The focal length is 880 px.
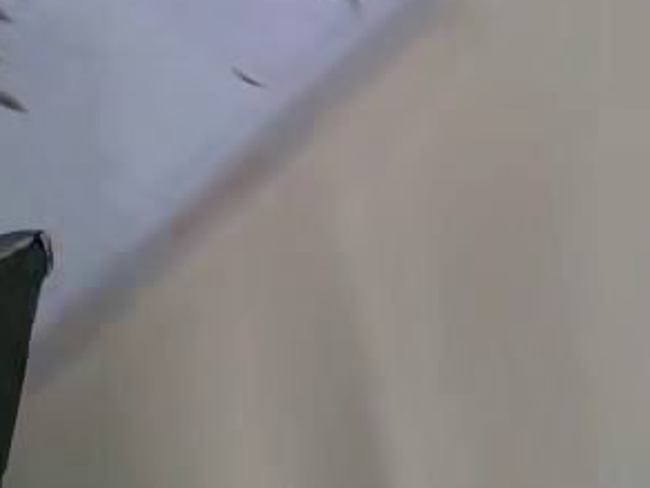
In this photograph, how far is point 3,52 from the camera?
0.738 feet

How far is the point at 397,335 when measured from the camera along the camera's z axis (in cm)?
20.1

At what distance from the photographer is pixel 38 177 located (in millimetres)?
210

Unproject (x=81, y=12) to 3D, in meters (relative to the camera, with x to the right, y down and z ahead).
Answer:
(-0.067, -0.063, 0.236)

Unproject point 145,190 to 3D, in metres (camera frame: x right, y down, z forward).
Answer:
(-0.044, -0.013, 0.212)

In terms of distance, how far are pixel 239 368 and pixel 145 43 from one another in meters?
0.095

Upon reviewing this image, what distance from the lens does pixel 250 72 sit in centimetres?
23.2

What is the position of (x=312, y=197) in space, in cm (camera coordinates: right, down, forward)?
(-0.3, -1.2, 21.7)

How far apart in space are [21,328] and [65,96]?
0.142 m

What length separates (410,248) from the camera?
8.36 inches

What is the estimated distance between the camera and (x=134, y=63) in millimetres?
230

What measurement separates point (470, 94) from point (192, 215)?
0.082 metres

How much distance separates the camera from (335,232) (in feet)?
0.699

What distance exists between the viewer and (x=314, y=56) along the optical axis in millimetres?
236

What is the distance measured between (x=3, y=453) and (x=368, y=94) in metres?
0.163

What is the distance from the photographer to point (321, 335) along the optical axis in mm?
200
